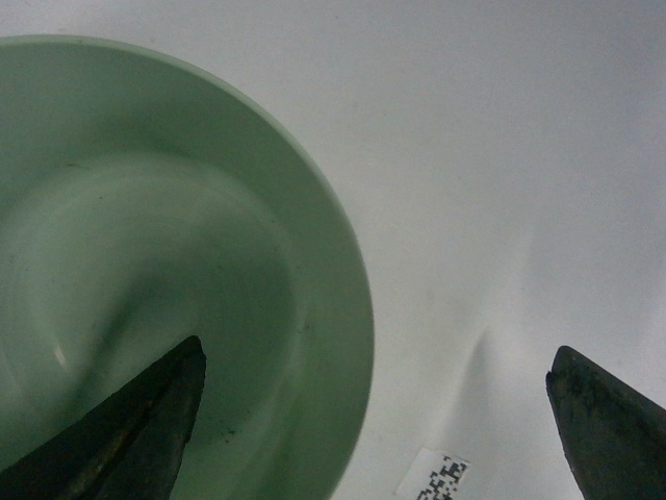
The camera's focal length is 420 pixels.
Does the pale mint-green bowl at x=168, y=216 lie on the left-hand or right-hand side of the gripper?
Left
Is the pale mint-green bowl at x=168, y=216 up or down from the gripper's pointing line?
Up
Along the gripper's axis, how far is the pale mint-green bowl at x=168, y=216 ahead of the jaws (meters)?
0.035 meters
